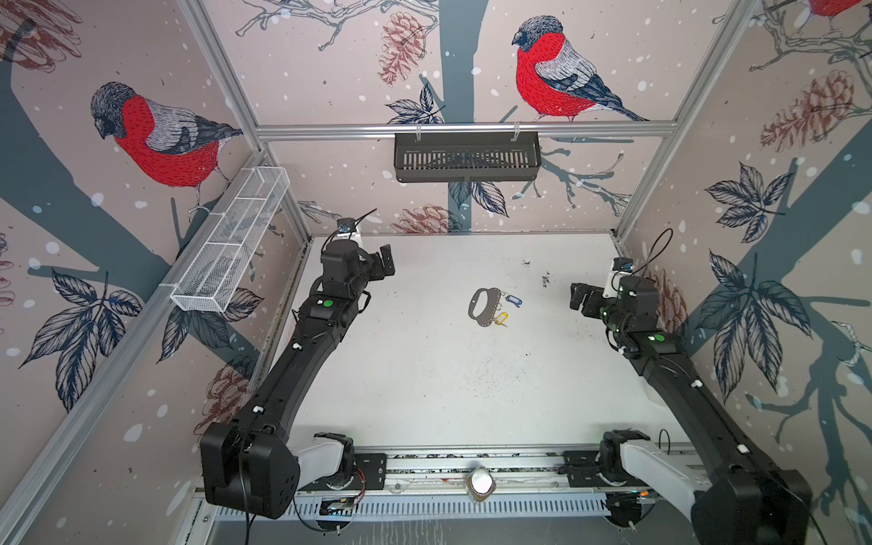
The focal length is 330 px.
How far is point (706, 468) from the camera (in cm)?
43.8
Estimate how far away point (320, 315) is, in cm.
54.9
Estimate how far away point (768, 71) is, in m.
0.687
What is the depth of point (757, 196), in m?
0.697
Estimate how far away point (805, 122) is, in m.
0.602
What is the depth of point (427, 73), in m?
0.884
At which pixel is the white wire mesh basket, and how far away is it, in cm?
(209, 283), 71.9 cm
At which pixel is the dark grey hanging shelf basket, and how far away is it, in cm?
(418, 158), 97.3 cm
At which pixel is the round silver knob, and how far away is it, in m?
(480, 483), 0.641 m
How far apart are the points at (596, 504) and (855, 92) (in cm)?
87.4
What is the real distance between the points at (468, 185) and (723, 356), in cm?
85.0
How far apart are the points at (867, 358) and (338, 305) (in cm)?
85.0
